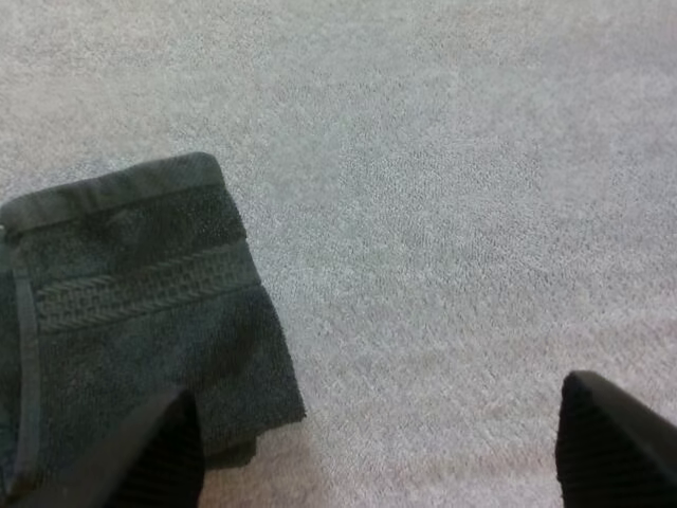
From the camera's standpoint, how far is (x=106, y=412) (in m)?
0.309

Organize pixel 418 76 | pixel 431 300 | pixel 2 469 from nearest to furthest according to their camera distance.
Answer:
pixel 2 469 → pixel 431 300 → pixel 418 76

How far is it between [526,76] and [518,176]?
0.257 feet

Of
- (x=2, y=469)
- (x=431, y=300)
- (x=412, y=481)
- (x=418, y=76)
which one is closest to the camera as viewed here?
(x=2, y=469)

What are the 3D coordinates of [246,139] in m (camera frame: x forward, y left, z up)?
(0.408, 0.066, 0.080)

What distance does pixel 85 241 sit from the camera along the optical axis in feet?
1.066

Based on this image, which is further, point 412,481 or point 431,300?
point 431,300

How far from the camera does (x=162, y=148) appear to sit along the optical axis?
398mm

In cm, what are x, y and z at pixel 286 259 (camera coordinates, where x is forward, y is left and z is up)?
(38.4, 3.9, 0.3)

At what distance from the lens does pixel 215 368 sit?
1.038ft

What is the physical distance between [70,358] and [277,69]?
0.225 metres

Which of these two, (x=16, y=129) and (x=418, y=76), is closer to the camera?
(x=16, y=129)

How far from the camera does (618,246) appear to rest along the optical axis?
1.362 ft

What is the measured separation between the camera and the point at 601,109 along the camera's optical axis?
1.473 feet

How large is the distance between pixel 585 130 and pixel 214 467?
321 mm

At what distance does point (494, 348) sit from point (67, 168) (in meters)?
0.275

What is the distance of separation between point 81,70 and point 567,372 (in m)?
0.352

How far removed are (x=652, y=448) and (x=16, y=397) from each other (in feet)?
1.000

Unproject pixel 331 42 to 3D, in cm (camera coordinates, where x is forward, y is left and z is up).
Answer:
(44.0, 1.4, 15.1)

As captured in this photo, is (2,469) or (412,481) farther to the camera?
(412,481)

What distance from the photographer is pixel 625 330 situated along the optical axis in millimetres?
396

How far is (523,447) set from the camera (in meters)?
0.365

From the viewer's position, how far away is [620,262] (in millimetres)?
411
